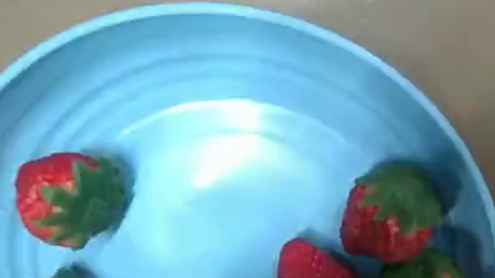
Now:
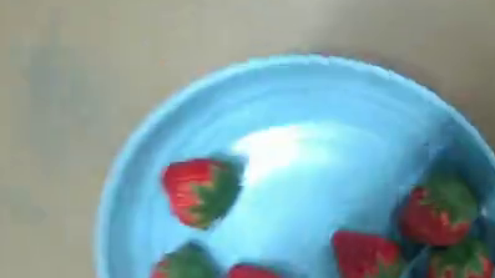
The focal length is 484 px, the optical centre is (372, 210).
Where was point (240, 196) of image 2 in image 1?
[133, 205]
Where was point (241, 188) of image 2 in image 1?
[135, 194]
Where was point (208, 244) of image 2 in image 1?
[90, 269]
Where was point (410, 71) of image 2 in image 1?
[350, 35]
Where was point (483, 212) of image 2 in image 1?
[449, 217]
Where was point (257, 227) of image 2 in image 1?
[158, 244]
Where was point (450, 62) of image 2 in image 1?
[402, 22]
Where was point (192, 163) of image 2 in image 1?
[50, 158]
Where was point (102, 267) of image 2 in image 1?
out of view
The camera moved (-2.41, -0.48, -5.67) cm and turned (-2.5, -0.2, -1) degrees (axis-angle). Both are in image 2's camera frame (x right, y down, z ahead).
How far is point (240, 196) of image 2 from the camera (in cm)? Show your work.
In image 1: (133, 205)
Lens distortion: small
With the camera's turn undone = (133, 205) rotated by (2.5, 0.2, 1) degrees = (135, 180)
Parallax in x = 135 - 240 = -105 px
Pixels from centre = 135 - 372 = -237 px
Depth = (focal length * move right - pixels from centre * move ahead) / parallax = (484 * (-2.41) - (-237) * (-5.67)) / (-105) = (-1166.44 - 1343.79) / (-105) = -2510.23 / (-105) = 23.9 cm
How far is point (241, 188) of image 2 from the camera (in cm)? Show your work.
In image 1: (135, 194)
Lens distortion: small
With the camera's turn undone = (135, 194) rotated by (2.5, 0.2, 1) degrees = (137, 169)
Parallax in x = 137 - 241 = -104 px
Pixels from centre = 137 - 372 = -235 px
Depth = (focal length * move right - pixels from centre * move ahead) / parallax = (484 * (-2.41) - (-235) * (-5.67)) / (-104) = (-1166.44 - 1332.45) / (-104) = -2498.89 / (-104) = 24.0 cm
